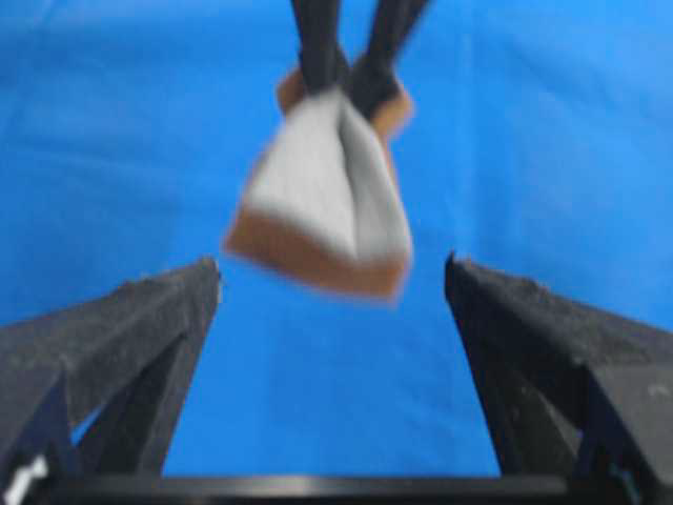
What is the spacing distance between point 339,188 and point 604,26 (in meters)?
0.38

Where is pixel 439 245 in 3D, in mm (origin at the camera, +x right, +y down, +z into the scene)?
(62, -1, 364)

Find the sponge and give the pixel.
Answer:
(327,201)

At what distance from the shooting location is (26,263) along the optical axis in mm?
335

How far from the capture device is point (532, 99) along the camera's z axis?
1.399 feet

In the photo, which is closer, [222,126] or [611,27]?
[222,126]

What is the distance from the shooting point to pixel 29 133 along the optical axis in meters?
0.37

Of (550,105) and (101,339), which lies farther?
(550,105)

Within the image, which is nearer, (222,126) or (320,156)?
(320,156)

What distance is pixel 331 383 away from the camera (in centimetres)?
32.0

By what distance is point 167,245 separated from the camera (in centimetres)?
34.8

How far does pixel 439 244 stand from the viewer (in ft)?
1.20

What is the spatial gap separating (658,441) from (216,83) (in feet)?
1.19

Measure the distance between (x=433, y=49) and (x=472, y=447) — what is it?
0.26 m

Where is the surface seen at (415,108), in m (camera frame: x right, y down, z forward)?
(0.056, -0.086, 0.412)

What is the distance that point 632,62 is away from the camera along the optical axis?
454 mm

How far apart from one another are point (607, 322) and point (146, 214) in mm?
285

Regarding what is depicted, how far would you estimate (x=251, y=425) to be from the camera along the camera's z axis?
306mm
